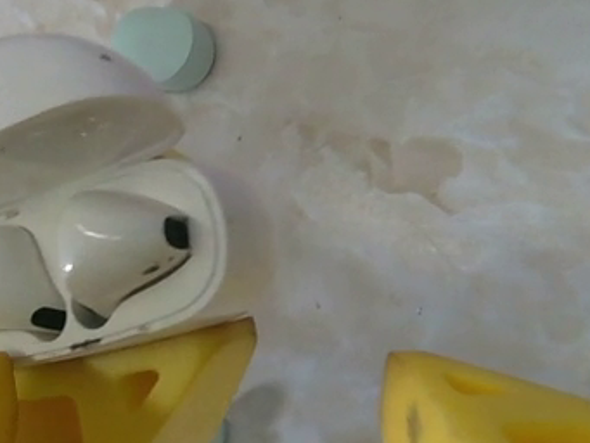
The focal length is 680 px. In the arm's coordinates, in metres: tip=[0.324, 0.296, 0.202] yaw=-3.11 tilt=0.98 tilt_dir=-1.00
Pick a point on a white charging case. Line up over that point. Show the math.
White charging case: at (38, 120)
Spot straight below the gripper: (198, 385)
Gap right in the picture ~ 0.003 m
Gap up in the picture ~ 0.028 m
Picture right, in the arm's axes = (cos(yaw), sin(yaw)) = (cos(-3.11), sin(-3.11)) = (-1.000, -0.032)
Picture up, in the arm's axes = (-sin(yaw), cos(yaw)) = (0.032, -1.000)
Move = gap right * picture right + gap up * picture up = 0.003 * (-1.000, -0.032) + 0.028 * (0.032, -1.000) = (-0.002, -0.028) m
Goal = tip + move = (0.324, 0.296) + (-0.002, -0.028) = (0.322, 0.268) m
Length of the move = sqrt((-0.002)**2 + (-0.028)**2) = 0.028 m
Lined up before the move (within 0.02 m)? 0.028 >= 0.02, so no
